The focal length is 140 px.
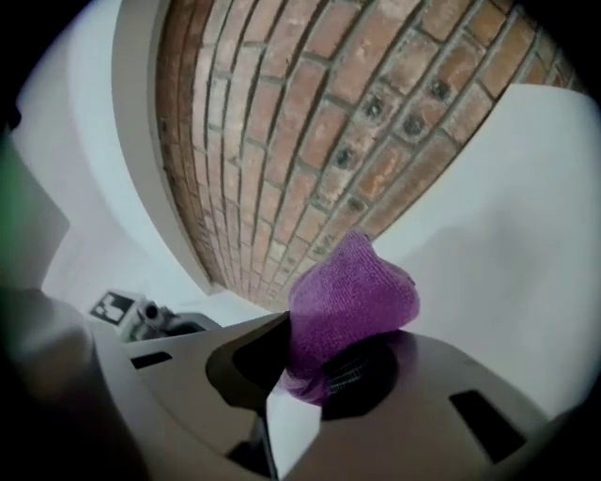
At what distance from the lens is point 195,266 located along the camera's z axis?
794 mm

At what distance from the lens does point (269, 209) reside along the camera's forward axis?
14.15 inches

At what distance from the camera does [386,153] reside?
19.2 cm

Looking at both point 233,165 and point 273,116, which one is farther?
point 233,165

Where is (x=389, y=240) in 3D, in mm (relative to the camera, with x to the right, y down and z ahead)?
(177, -7, 272)

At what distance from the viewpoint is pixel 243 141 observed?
24.8 cm

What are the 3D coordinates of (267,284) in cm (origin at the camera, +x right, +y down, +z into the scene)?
(-20.7, 22.3, 74.3)

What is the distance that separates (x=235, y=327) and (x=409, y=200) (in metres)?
0.316

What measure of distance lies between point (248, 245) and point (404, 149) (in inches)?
21.18

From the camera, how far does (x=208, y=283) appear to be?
107.5cm

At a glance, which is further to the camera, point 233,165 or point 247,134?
point 233,165

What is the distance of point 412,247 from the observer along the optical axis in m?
0.204

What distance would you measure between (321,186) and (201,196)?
418mm

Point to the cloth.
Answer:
(353, 302)

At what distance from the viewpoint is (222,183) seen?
34.7 cm

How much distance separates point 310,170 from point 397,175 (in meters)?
0.161

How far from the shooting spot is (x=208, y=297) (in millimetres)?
1117

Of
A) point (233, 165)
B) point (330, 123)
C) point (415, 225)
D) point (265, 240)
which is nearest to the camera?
point (330, 123)
